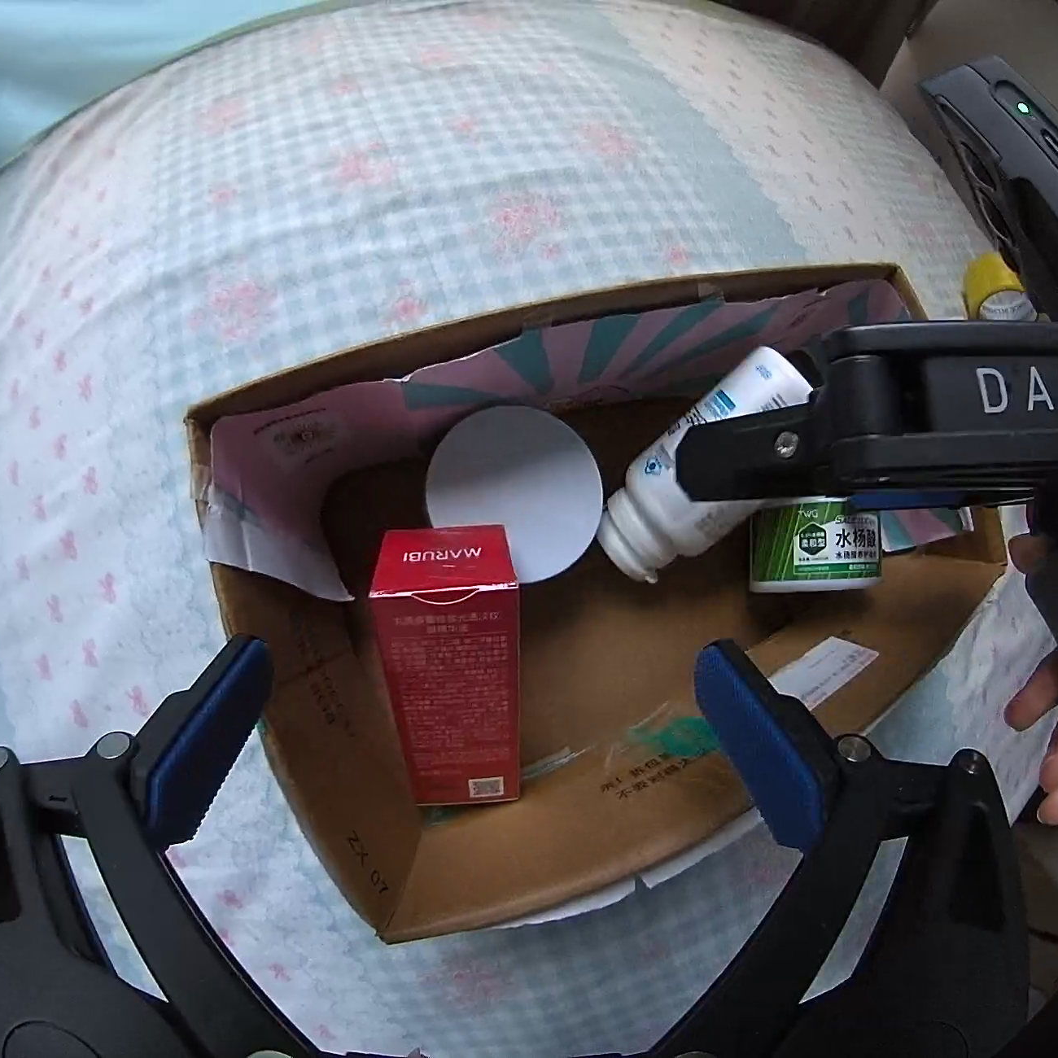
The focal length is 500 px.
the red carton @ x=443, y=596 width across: 39 millimeters.
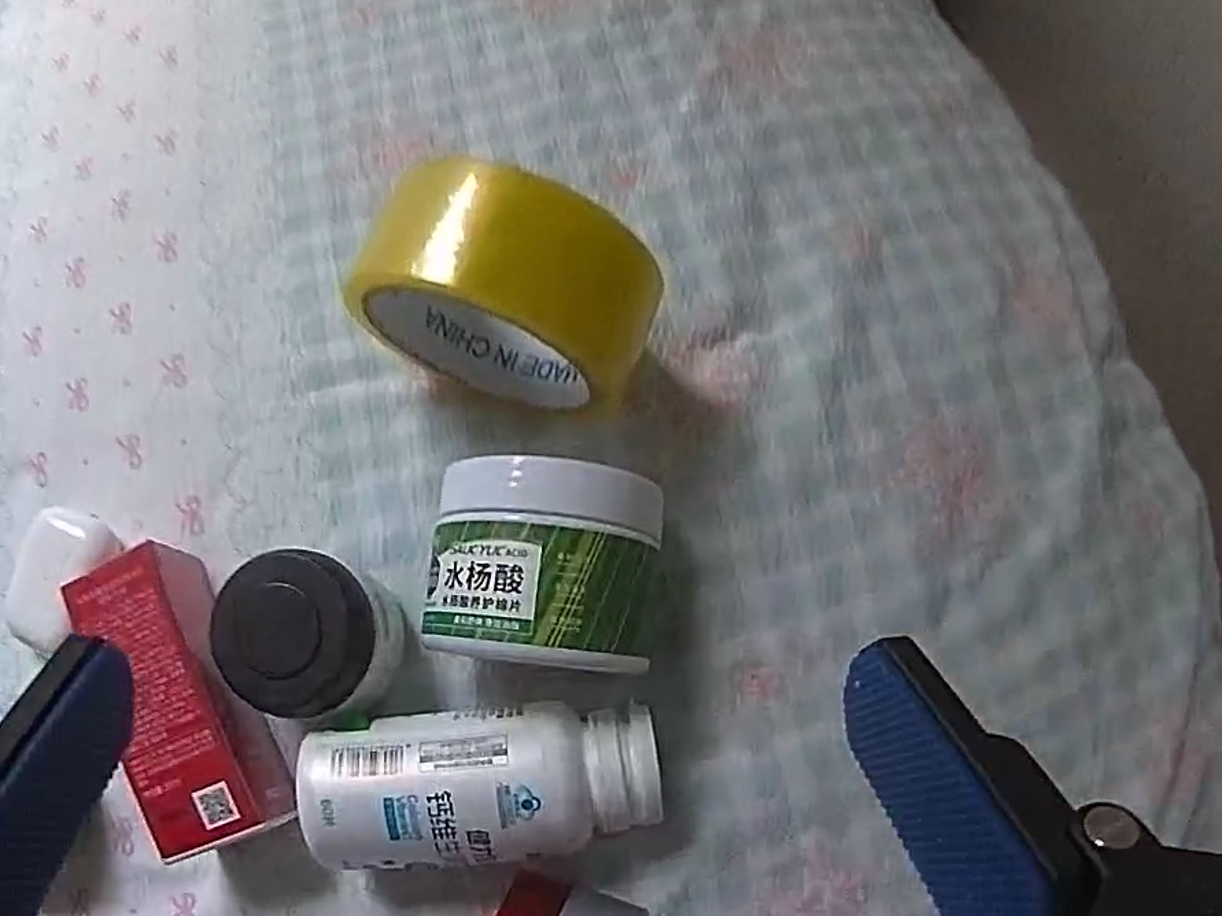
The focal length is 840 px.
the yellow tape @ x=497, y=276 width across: 85 millimeters.
